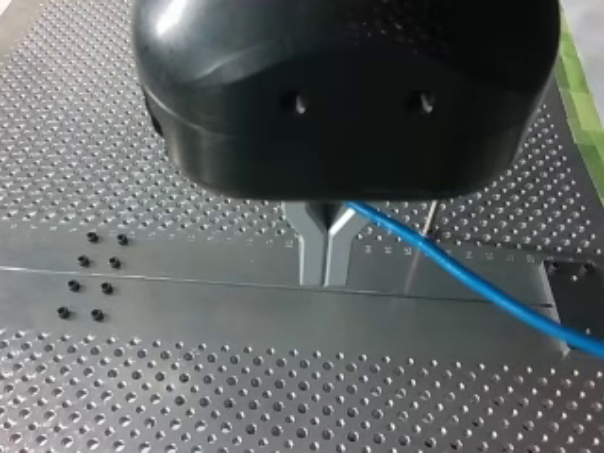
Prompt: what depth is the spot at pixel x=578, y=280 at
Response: Somewhere near 56.0 cm.

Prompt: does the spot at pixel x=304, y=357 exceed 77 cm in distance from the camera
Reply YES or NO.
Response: NO

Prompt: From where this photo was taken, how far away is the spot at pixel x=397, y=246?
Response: I'd estimate 58.2 cm.

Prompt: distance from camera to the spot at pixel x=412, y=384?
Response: 48.0 cm.

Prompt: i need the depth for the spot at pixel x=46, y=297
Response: 51.9 cm or so.

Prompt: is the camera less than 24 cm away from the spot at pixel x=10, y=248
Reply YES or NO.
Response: NO

